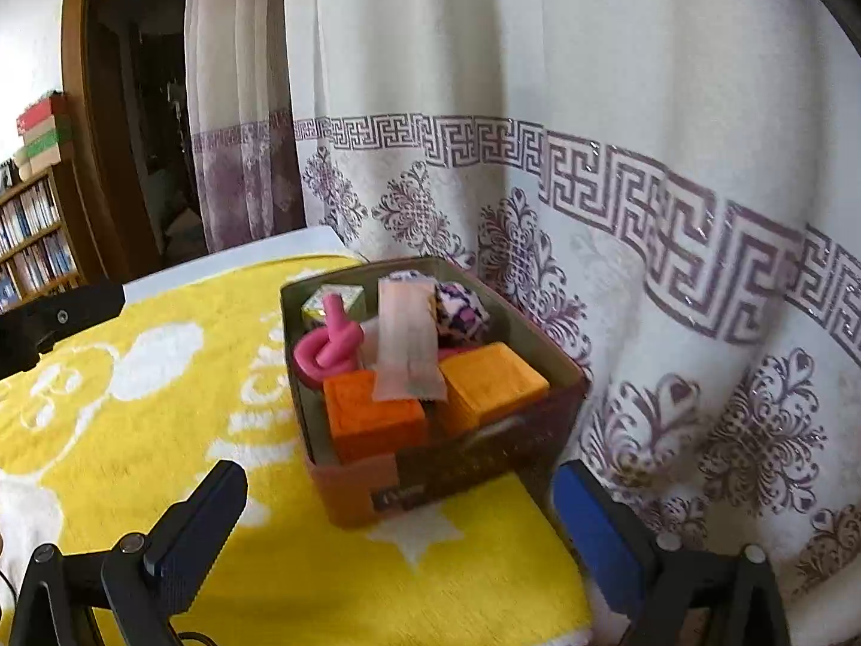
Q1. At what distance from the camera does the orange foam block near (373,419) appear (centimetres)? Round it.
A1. Depth: 20cm.

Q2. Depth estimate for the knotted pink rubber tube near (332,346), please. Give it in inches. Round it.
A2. Around 10in.

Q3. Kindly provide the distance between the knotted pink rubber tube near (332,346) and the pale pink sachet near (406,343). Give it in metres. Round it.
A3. About 0.06m.

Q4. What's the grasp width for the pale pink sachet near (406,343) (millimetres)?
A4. That'd be about 39mm.

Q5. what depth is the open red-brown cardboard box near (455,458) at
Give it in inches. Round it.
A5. Approximately 8in.

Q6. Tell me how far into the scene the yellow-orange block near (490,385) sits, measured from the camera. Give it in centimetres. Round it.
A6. I'd estimate 22cm.

